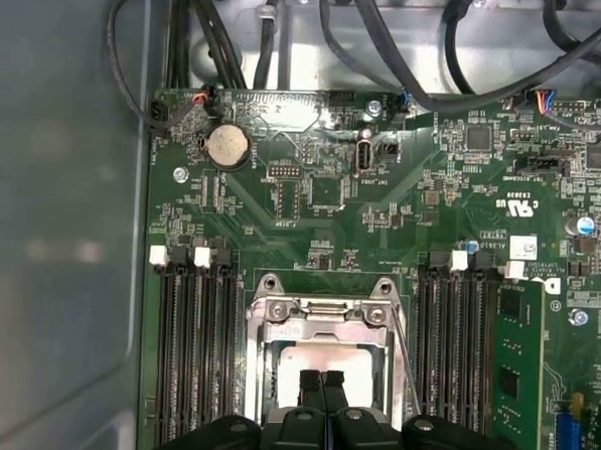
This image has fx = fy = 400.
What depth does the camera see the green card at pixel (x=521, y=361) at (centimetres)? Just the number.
16.5

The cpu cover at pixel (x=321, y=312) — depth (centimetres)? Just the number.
18.7

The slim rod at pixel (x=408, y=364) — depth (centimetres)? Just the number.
18.8

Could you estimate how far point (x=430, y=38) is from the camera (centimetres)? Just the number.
21.3

